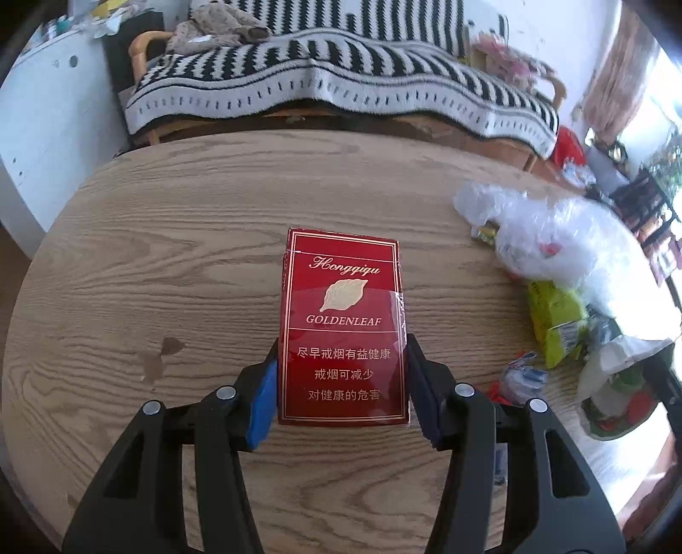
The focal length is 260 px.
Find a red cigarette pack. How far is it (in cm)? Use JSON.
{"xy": [343, 328], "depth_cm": 11.6}
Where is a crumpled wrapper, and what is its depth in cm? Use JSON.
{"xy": [520, 379], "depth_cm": 13.0}
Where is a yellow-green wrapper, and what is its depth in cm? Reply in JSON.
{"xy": [554, 315], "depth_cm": 14.9}
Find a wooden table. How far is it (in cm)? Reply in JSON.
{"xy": [171, 256], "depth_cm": 19.4}
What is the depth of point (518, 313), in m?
0.20
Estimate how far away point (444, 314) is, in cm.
19.2
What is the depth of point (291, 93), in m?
0.61
